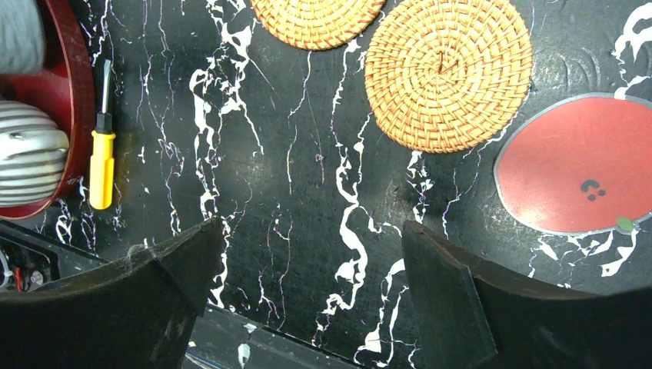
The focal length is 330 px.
Question: What's the depth to the surface at [449, 259]?
[A] 4 in
[B] 6 in
[C] 2 in
Answer: A

Question: Compare the depth of the flat red coaster near [573, 166] and the surface at [341, 292]; which is closer to the camera?
[A] the flat red coaster near [573, 166]
[B] the surface at [341, 292]
Answer: A

Question: How far does the surface at [430, 98] lie from the point of view of this shot?
[A] 6 in
[B] 12 in
[C] 8 in
Answer: C

